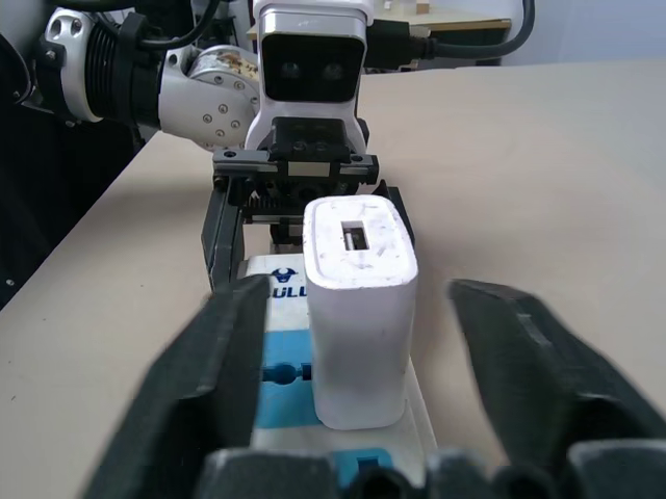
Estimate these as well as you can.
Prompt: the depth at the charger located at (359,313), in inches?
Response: around 3.5 inches

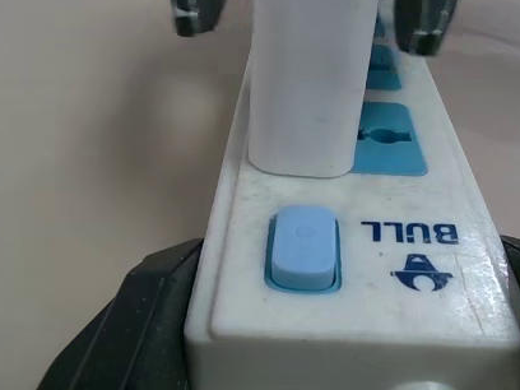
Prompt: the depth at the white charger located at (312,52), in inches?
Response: around 3.6 inches

